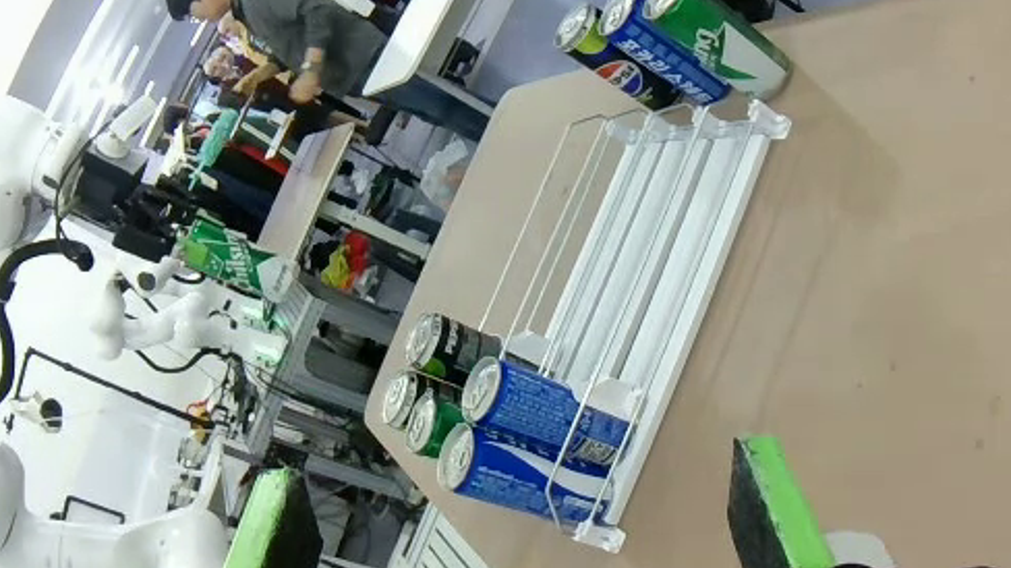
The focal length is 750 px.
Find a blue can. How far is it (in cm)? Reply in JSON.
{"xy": [628, 32], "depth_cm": 64.1}
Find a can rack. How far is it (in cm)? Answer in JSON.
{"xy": [628, 266], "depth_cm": 70.0}
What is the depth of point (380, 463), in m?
3.127
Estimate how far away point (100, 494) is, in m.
2.338
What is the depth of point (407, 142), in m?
4.068
